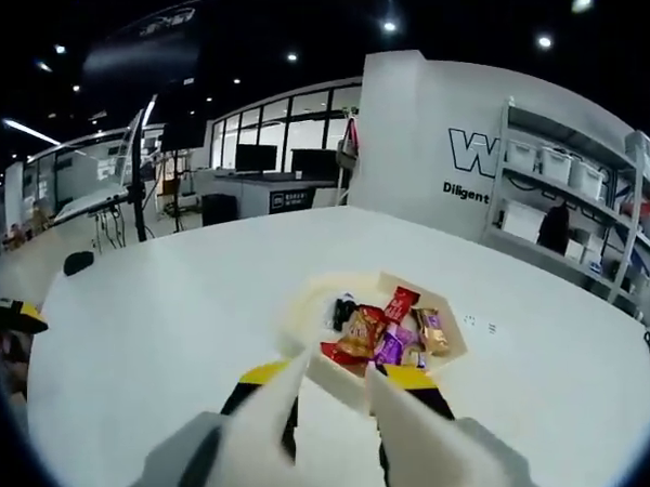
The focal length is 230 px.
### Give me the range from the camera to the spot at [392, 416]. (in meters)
0.06 m

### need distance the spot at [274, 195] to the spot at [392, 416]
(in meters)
2.12 m

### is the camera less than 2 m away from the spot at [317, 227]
yes

